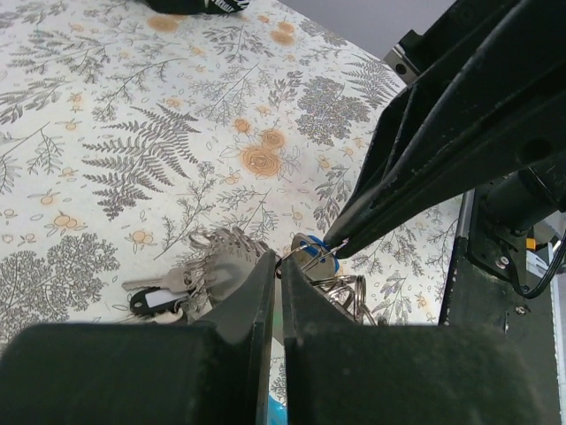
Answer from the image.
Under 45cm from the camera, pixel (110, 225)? yes
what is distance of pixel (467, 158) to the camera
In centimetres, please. Maybe 11.4cm.
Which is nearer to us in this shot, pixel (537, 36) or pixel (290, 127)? That would be pixel (537, 36).
